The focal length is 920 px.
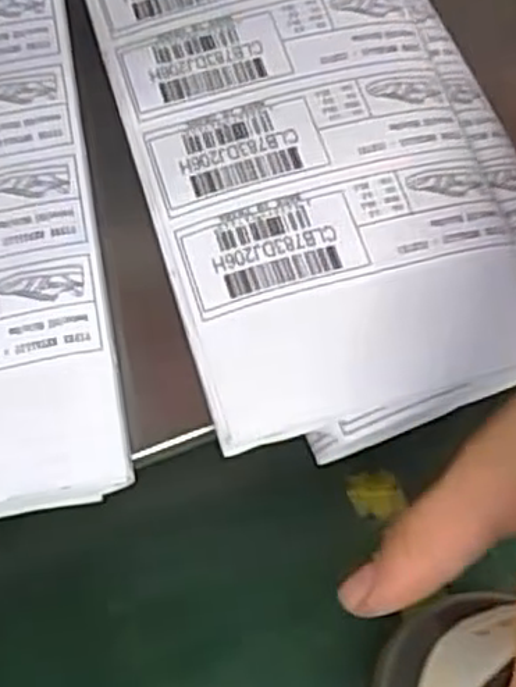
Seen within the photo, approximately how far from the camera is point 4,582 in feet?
1.131

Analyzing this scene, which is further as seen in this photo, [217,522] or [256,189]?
[217,522]

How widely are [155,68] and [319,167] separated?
72 mm

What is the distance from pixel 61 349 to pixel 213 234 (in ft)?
0.208

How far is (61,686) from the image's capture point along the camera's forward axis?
1.083 feet

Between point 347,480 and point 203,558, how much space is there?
0.061 metres

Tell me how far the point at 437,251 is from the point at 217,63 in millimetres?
106

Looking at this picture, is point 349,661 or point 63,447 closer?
point 63,447

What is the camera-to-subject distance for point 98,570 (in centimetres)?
34.6

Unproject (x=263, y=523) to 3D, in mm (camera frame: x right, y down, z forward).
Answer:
(2, 67, 347)

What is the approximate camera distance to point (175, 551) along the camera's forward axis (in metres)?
0.348

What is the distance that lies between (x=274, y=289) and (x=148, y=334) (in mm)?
68

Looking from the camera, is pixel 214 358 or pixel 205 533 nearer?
pixel 214 358

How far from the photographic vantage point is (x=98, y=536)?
0.350 meters

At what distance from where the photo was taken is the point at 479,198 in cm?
32.7

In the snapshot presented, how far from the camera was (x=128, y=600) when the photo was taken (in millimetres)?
342

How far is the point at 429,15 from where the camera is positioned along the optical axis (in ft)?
1.185

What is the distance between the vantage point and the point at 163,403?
0.341 m

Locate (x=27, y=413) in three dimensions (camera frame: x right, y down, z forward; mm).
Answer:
(-75, 23, 298)

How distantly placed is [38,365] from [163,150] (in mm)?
86

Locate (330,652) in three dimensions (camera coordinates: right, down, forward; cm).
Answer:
(2.5, 10.8, 32.8)
